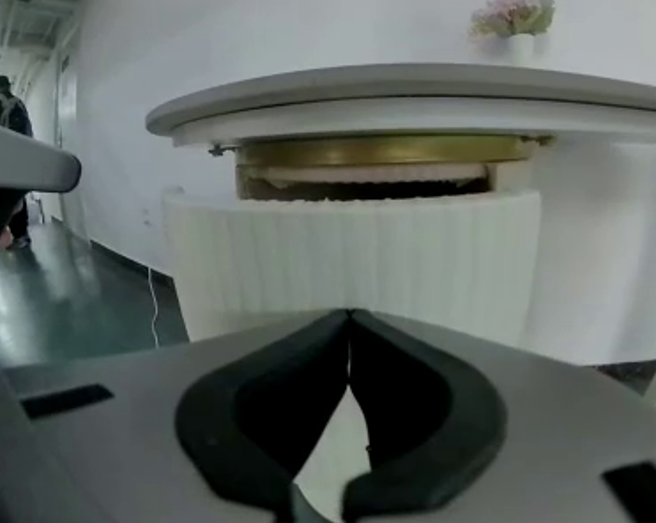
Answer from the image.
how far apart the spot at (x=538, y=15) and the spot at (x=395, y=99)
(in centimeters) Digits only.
57.8
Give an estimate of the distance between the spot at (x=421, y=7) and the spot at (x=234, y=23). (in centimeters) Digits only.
70.1
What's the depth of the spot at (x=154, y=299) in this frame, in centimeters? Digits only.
135.6
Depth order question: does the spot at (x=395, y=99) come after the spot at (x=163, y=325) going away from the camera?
no
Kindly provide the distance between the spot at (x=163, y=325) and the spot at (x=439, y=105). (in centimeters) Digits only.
139.5
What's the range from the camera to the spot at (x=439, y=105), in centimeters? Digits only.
10.0
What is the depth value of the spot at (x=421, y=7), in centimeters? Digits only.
46.2
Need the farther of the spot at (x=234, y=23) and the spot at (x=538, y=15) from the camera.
spot at (x=234, y=23)
